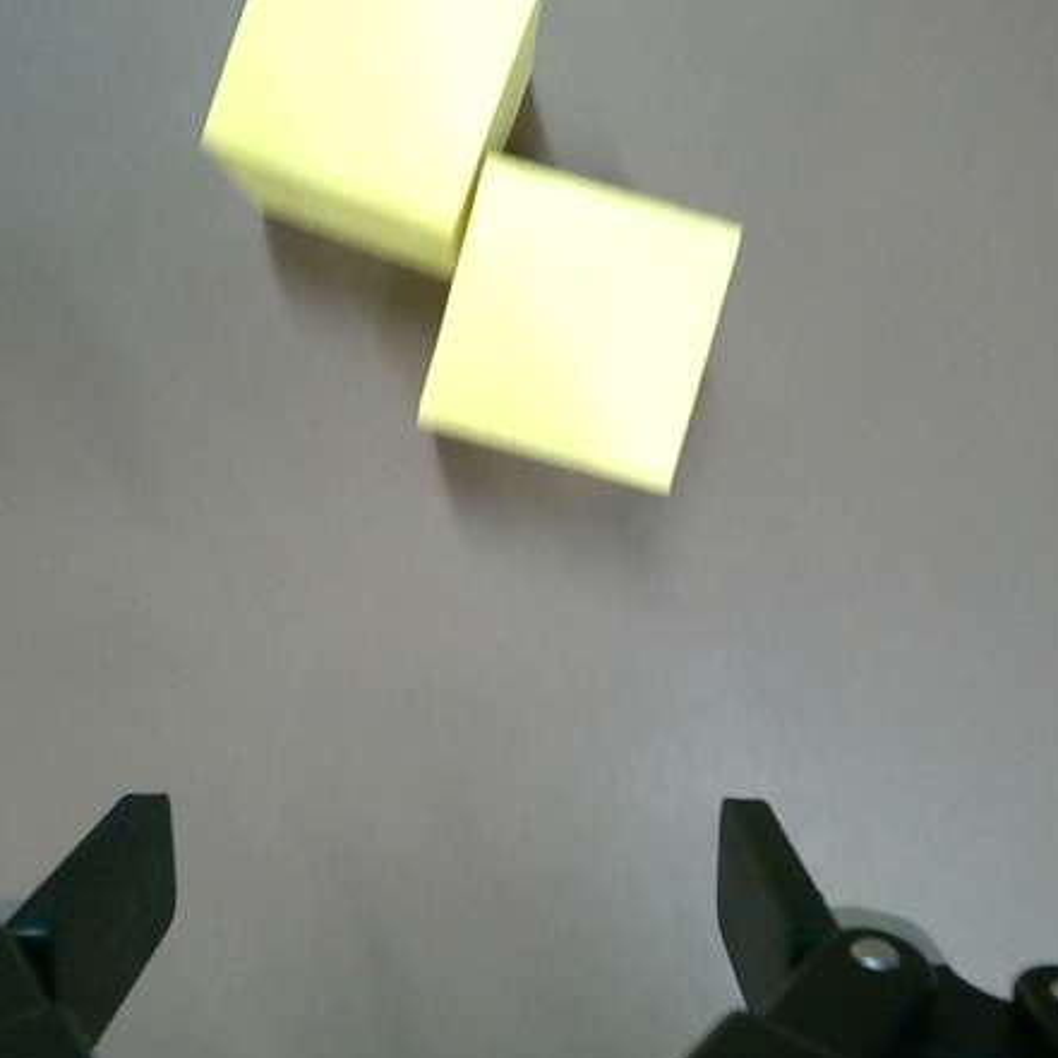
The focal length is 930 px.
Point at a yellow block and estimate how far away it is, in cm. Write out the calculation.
Position in the image: (588, 286)
Endpoints: (540, 456), (615, 191)
Size in pixels = sqrt((615 - 540)^2 + (456 - 191)^2) = 275 px
Real size: about 6.2 cm
Depth = focal length * real size / size in pixels = 930 * 6.2 / 275 = 21.0 cm
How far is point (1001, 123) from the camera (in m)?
0.271
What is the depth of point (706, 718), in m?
0.281
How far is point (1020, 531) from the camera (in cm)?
28.0
